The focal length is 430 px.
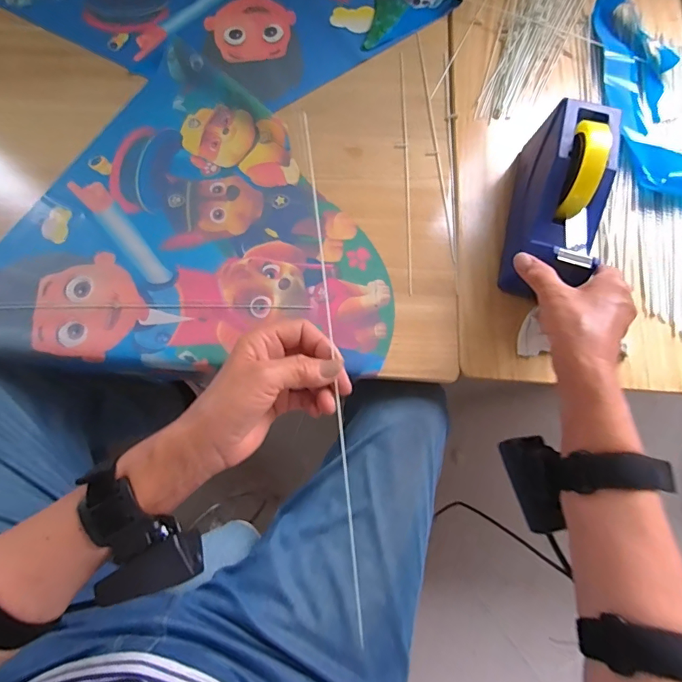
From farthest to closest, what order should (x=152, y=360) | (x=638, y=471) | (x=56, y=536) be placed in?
1. (x=152, y=360)
2. (x=638, y=471)
3. (x=56, y=536)

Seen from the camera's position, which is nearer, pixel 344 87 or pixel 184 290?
pixel 184 290

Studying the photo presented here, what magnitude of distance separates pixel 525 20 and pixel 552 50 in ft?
0.18

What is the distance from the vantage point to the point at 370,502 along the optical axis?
460 millimetres

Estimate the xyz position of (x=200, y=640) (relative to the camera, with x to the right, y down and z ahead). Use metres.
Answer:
(-0.126, 0.259, 0.402)

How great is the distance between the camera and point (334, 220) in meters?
0.52

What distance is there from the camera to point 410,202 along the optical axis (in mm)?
526

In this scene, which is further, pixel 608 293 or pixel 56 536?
pixel 608 293

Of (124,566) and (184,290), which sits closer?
(124,566)

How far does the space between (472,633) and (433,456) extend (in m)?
0.59

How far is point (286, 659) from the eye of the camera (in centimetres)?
39.8

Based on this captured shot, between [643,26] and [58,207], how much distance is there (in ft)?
2.76

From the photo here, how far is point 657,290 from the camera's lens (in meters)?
0.52

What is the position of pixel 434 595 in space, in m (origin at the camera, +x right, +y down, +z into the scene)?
(0.182, 0.501, 0.946)

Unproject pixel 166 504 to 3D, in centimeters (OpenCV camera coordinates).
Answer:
(-12.7, 11.5, 31.5)

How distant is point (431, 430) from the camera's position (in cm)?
49.6

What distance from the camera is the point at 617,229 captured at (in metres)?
0.53

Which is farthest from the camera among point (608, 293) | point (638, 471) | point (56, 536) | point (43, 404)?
point (43, 404)

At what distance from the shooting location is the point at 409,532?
0.47 m

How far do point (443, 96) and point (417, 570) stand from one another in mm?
572

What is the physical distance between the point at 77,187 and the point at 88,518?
41.9 centimetres

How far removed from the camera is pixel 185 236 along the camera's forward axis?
1.645 feet

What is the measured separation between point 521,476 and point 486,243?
0.890 feet
